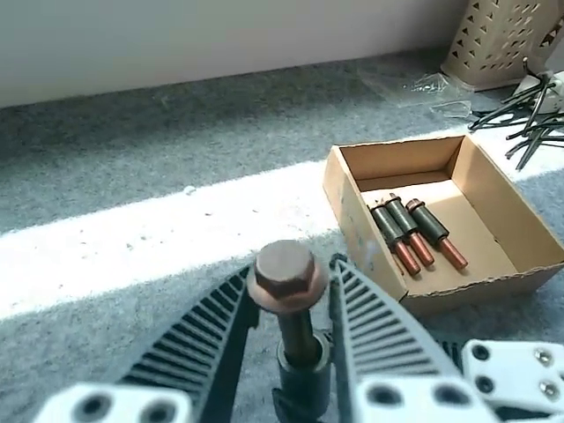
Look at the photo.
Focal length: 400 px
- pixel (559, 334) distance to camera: 32.3 centimeters
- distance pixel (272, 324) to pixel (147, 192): 17.1 centimeters
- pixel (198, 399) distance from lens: 7.9 centimeters
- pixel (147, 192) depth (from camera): 36.9 centimeters
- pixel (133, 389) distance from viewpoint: 7.8 centimeters
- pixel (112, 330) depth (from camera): 28.3 centimeters
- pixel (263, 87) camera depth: 50.1 centimeters
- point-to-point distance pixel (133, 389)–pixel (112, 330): 23.1 centimeters
